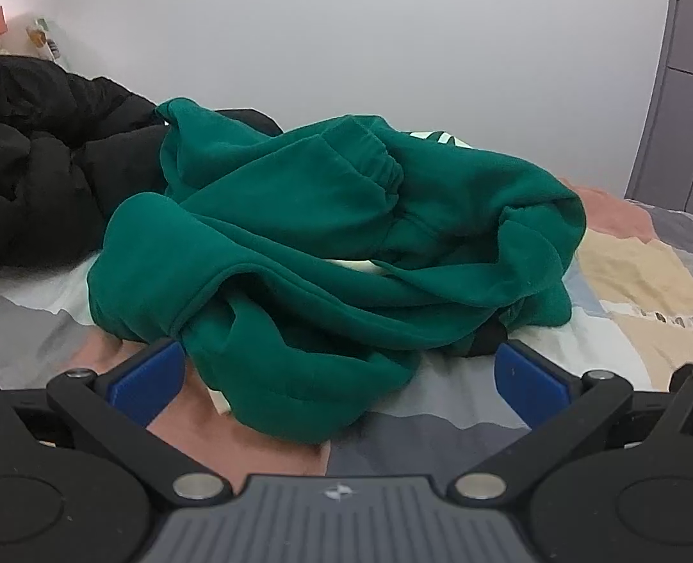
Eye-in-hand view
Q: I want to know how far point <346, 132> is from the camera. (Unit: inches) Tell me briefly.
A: The camera sees point <346, 132> at a depth of 17 in.
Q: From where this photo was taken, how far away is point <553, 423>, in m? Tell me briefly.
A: Looking through the camera, point <553, 423> is about 0.08 m away.
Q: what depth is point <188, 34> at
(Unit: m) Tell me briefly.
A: Point <188, 34> is at a depth of 1.58 m.
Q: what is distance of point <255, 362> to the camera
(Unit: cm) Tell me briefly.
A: The depth of point <255, 362> is 29 cm.
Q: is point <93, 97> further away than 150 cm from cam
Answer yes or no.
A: no
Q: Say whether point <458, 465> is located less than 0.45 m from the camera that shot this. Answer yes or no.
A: yes
